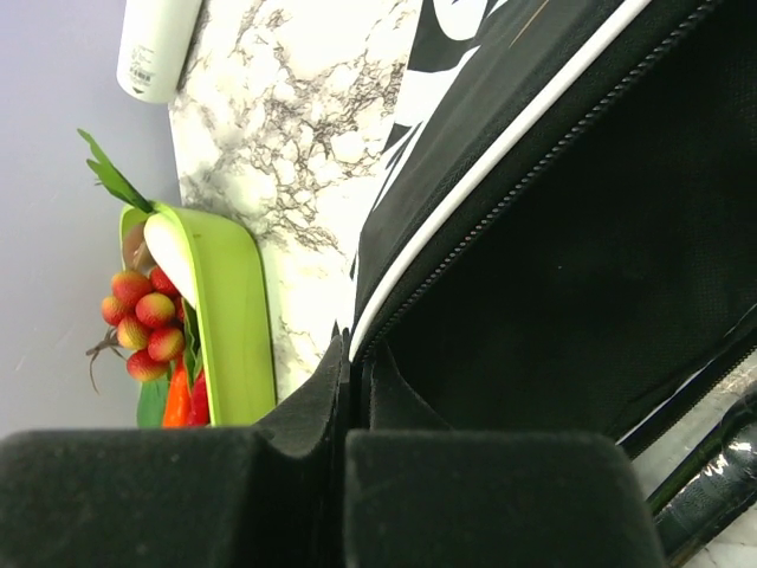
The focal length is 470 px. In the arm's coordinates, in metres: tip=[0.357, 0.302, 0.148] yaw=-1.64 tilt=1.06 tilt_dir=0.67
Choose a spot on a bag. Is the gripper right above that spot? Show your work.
Bag: at (556, 266)
Spot straight below the gripper: (545, 302)
Offset right in the picture: about 0.005 m
Offset up in the picture: about 0.017 m
Picture right, in the arm's axes = (cos(yaw), sin(yaw)) = (cos(-1.64), sin(-1.64)) = (-0.069, -0.998)
Picture up, in the arm's axes = (-sin(yaw), cos(yaw)) = (0.998, -0.069)
Move = offset right * picture right + offset up * picture up = 0.005 * (-0.069, -0.998) + 0.017 * (0.998, -0.069) = (0.017, -0.006) m
Target = tip + move = (0.357, 0.302) + (0.017, -0.006) = (0.374, 0.296) m
Distance to move = sqrt(0.017^2 + (-0.006)^2) = 0.018 m
Lined up (within 0.02 m)? 0.018 < 0.02, so yes
